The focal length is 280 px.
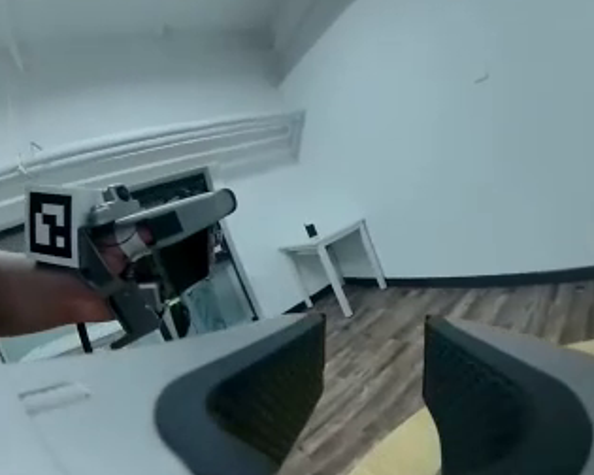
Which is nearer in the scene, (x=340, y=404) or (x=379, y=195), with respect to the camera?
(x=340, y=404)

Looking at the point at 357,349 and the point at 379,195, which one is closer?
the point at 357,349

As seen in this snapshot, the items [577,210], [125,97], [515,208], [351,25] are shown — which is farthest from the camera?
[125,97]

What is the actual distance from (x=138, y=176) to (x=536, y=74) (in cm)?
323.7

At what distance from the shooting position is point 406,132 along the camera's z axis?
1.870m

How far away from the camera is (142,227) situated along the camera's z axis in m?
0.251

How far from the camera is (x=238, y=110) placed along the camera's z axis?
289.8cm

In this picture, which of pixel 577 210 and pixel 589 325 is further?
pixel 577 210

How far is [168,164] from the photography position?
2755mm

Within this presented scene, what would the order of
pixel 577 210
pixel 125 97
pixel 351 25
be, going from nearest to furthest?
1. pixel 577 210
2. pixel 351 25
3. pixel 125 97

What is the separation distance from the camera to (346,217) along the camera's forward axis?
2897 mm

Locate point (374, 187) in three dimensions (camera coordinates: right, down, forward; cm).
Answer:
(66.1, -42.6, 238.0)

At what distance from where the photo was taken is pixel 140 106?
8.250 ft

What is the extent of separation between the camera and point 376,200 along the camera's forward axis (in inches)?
95.34

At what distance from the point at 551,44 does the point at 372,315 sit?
89.53 inches

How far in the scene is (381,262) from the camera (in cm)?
270.3

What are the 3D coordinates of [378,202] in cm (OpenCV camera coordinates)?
(70.0, -29.5, 240.8)

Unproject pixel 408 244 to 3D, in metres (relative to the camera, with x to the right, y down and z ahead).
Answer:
(0.930, 0.078, 2.306)

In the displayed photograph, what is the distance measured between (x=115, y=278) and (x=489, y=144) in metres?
1.820

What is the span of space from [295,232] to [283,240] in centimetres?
15.3

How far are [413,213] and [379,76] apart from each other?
3.701 ft

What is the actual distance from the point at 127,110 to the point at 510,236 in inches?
132.32

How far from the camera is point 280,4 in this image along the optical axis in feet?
8.516
